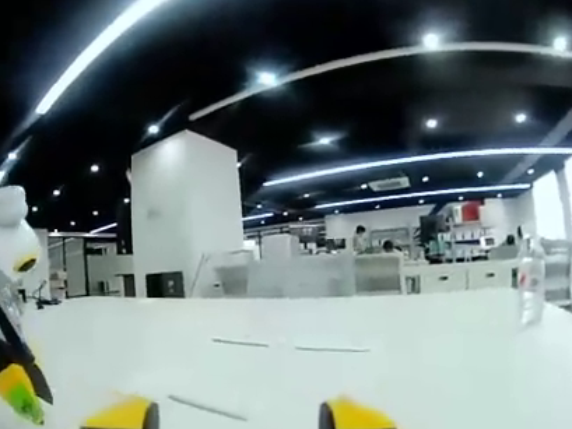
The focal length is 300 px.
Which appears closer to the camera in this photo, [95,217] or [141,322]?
[141,322]

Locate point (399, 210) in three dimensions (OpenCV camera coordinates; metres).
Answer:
(2.214, -0.142, 5.491)

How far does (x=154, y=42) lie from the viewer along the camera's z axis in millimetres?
2095

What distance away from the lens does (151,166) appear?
3.391 metres

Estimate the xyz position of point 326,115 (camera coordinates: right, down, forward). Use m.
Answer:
(0.578, -1.350, 3.840)

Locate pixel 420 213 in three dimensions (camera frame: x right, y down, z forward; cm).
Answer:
(270.0, -11.4, 551.8)

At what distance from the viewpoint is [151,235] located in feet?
10.680

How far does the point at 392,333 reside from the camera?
0.495m

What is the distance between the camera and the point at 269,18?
210.8cm

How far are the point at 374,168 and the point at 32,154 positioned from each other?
5499mm

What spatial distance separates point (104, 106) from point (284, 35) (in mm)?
2055

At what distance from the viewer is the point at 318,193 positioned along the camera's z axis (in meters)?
5.380

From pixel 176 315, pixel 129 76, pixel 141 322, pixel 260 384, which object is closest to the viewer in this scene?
pixel 260 384

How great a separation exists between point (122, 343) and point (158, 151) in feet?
10.894

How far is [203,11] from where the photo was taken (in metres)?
1.907

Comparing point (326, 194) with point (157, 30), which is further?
point (326, 194)

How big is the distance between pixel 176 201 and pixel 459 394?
10.742 feet

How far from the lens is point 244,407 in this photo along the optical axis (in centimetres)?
24.4

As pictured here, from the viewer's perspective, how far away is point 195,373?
1.109 ft

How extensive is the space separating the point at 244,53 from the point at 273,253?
192.6 cm

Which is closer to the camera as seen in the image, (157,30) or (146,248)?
(157,30)

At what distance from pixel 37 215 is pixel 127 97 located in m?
3.950

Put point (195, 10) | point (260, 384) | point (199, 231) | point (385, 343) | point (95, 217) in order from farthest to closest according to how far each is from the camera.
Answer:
point (95, 217) → point (199, 231) → point (195, 10) → point (385, 343) → point (260, 384)
